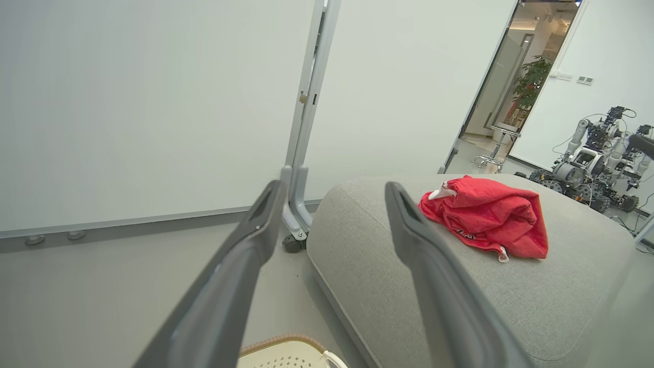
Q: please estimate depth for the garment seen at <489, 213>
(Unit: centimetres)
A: approximately 45.0 cm
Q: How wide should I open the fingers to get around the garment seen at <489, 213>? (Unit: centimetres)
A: approximately 12.8 cm
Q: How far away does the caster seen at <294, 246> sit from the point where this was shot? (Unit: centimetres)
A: approximately 84.6 cm
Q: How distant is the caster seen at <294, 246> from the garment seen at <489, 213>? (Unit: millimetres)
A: approximately 591 mm
